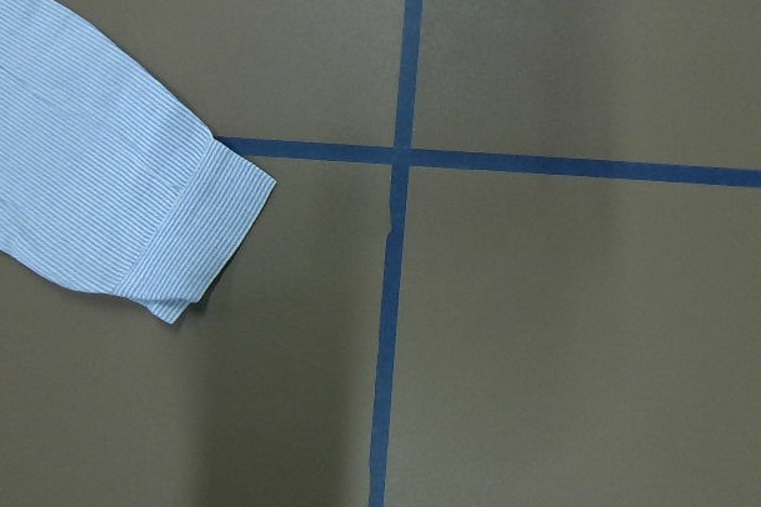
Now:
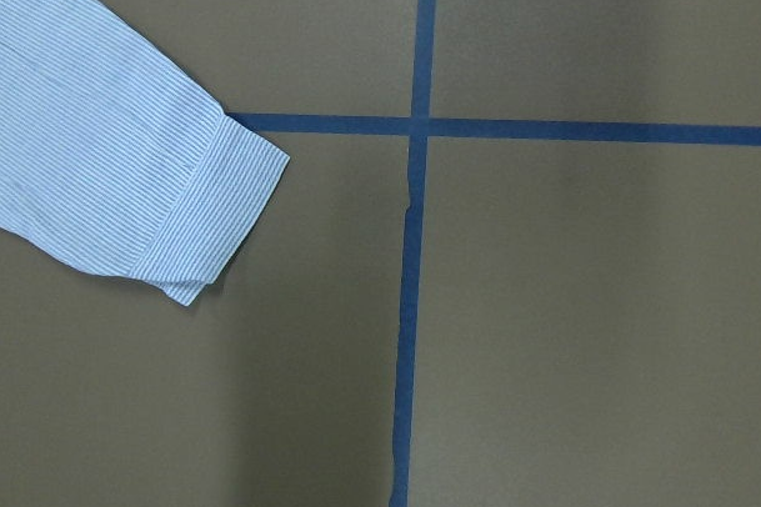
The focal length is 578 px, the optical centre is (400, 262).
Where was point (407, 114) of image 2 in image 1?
[391, 144]
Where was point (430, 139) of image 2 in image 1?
[412, 168]
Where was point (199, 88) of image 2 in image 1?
[189, 112]
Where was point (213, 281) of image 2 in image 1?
[197, 300]
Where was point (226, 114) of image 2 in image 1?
[215, 138]
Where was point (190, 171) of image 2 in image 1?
[177, 192]
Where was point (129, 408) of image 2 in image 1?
[109, 424]
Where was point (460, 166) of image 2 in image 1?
[439, 195]
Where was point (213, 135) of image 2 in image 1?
[201, 158]
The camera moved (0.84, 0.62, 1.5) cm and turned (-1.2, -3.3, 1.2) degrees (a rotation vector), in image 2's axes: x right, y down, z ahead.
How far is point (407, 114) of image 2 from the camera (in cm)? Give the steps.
Match in image 1: (391, 144)
Lens distortion: small
Without the rotation = (391, 144) rotated by (1.2, 3.3, -1.2) degrees = (422, 131)
Shift in y = 131 − 114 = 17 px
Pixels from centre = 131 − 262 = -131 px
Depth = (focal length × move down − pixels from centre × move ahead) ÷ shift = (578 × 0.62 − (-131) × 1.5) ÷ 17 = (358.36 − (-196.5)) ÷ 17 = 554.86 ÷ 17 = 32.6 cm
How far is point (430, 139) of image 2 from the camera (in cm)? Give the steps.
Match in image 1: (412, 168)
Lens distortion: small
Without the rotation = (412, 168) rotated by (1.2, 3.3, -1.2) degrees = (443, 155)
Shift in y = 155 − 139 = 16 px
Pixels from centre = 155 − 262 = -107 px
Depth = (focal length × move down − pixels from centre × move ahead) ÷ shift = (578 × 0.62 − (-107) × 1.5) ÷ 16 = (358.36 − (-160.5)) ÷ 16 = 518.86 ÷ 16 = 32.4 cm
